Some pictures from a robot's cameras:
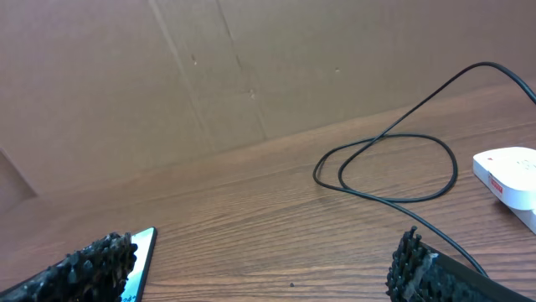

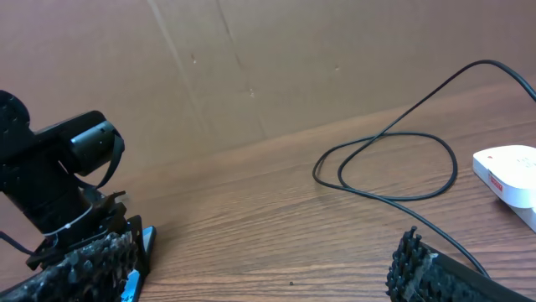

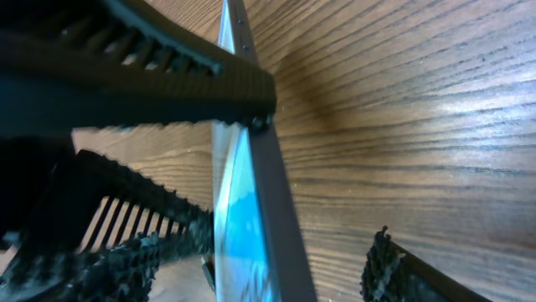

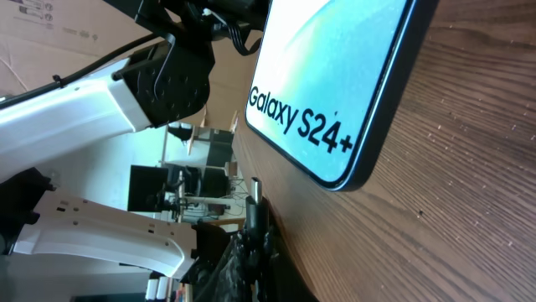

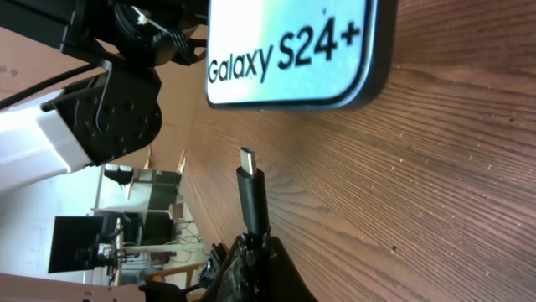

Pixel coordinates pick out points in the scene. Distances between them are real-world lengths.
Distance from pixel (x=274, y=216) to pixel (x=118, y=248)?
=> 3324 mm.
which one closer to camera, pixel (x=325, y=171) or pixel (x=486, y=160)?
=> Pixel (x=486, y=160).
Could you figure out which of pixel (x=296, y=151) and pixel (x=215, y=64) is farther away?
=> Pixel (x=296, y=151).
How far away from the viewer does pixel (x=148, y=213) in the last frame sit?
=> 4155 mm.
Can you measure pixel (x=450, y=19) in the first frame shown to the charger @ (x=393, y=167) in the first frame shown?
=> 312 mm.
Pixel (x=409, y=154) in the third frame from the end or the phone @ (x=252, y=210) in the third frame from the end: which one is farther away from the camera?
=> Pixel (x=409, y=154) in the third frame from the end.
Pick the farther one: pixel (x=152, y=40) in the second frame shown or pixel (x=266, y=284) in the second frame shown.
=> Pixel (x=152, y=40) in the second frame shown.
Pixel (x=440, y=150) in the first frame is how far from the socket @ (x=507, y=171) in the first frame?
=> 141 mm.
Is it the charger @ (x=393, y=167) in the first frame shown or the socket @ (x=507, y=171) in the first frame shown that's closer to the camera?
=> The socket.
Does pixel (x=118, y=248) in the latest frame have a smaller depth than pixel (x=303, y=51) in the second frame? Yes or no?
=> No.
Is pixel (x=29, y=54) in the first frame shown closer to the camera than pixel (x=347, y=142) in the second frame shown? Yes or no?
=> No.
